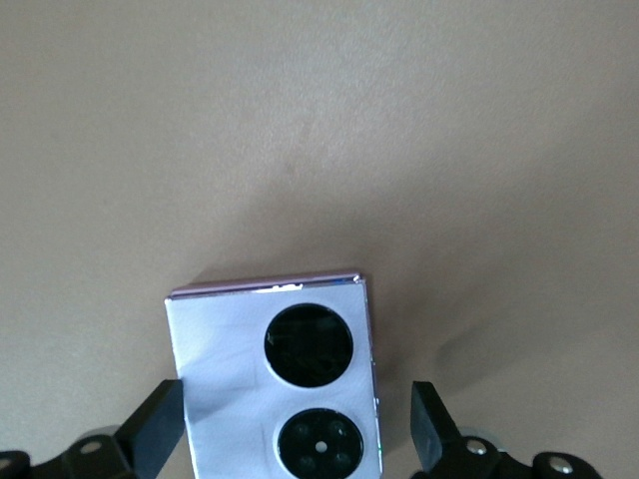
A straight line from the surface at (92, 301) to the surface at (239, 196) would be 7.5 centimeters long.
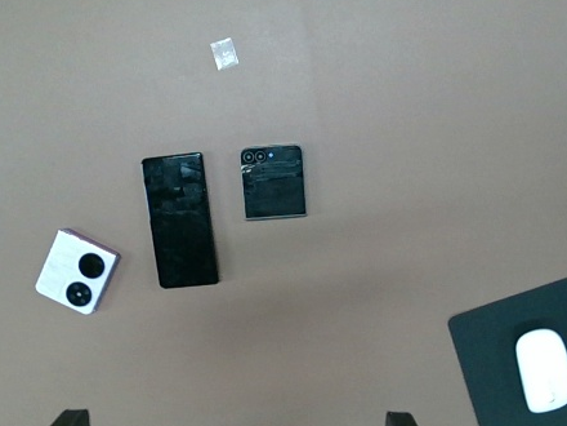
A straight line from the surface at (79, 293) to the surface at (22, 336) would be 10.5 centimeters long.
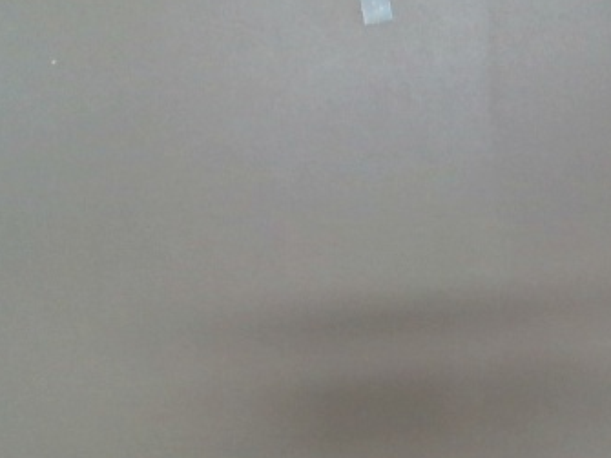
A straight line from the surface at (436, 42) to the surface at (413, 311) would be 22.9 centimeters long.
